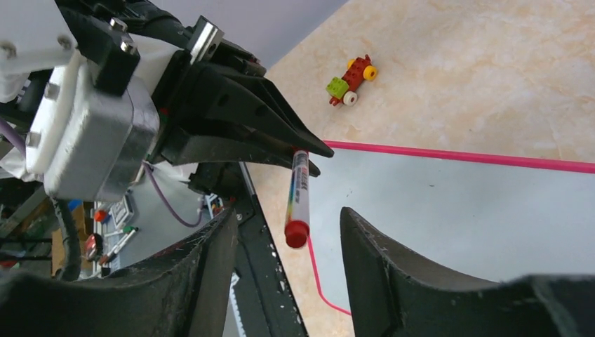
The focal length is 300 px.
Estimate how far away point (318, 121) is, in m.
0.646
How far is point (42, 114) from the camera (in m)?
0.098
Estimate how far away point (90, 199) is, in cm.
11.0
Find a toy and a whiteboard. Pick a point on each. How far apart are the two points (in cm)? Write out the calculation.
Toy: at (342, 88), depth ≈ 59.0 cm
Whiteboard: at (495, 219), depth ≈ 25.5 cm
Offset in the image plane ≈ 21.7 cm
Depth offset = 59.0 − 25.5 = 33.5 cm
Straight-line distance = √(offset in the image plane² + depth offset²) = √(21.7² + 33.5²) = 39.9 cm
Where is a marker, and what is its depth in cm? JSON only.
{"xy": [298, 203], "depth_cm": 13.8}
